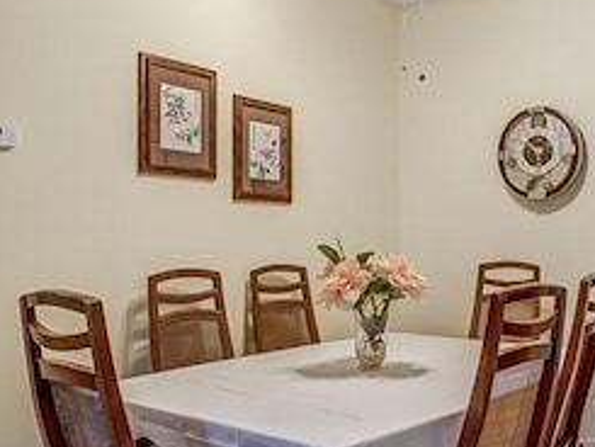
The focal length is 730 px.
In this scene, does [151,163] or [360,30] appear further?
[360,30]

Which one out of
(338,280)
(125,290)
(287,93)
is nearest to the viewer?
(338,280)

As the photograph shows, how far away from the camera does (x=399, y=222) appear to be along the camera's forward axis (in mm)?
3966

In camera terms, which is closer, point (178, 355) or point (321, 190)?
point (178, 355)

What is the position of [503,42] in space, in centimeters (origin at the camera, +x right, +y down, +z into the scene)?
(104, -90, 358)

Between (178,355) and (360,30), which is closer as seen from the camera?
(178,355)

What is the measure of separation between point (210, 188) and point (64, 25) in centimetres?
81

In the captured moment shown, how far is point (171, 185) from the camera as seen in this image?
2.83 m

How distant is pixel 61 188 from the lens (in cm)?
245

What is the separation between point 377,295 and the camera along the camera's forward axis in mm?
2277

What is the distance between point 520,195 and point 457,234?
404 mm

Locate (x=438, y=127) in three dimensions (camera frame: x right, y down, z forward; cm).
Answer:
(76, -51, 383)

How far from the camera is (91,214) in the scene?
2.54 meters

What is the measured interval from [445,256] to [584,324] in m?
1.84

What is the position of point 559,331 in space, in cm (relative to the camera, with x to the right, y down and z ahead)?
(64, 26, 171)

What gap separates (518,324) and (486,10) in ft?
8.19

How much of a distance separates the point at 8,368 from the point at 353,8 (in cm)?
239

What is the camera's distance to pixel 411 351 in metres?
2.70

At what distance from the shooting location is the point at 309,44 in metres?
3.46

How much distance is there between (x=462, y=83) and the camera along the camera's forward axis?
12.3ft

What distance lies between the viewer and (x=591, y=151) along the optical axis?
10.7 feet

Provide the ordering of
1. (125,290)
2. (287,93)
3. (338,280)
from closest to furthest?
(338,280) → (125,290) → (287,93)

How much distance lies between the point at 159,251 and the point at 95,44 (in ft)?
2.44
